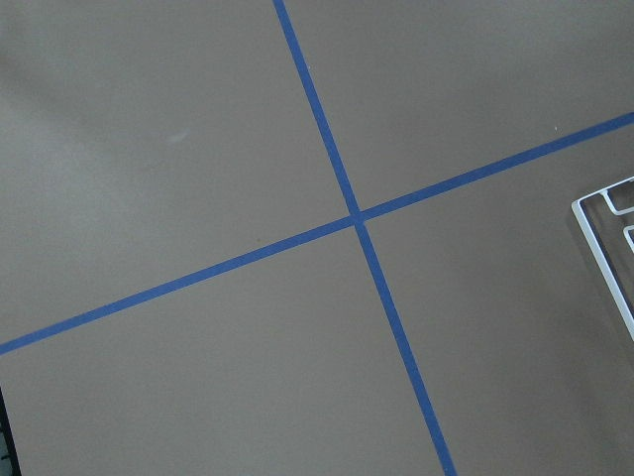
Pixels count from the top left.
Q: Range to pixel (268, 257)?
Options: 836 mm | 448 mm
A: 448 mm
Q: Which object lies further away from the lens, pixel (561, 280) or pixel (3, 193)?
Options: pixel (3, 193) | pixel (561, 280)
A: pixel (3, 193)
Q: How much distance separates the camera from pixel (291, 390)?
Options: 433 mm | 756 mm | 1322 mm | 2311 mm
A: 433 mm
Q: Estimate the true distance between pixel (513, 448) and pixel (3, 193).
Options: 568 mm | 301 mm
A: 568 mm
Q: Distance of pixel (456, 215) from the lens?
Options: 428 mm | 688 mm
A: 428 mm
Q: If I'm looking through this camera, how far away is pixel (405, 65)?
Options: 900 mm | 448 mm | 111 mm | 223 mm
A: 448 mm
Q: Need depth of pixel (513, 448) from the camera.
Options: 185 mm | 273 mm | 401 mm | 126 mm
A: 401 mm
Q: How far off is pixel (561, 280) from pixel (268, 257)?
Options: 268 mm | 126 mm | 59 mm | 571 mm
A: 268 mm
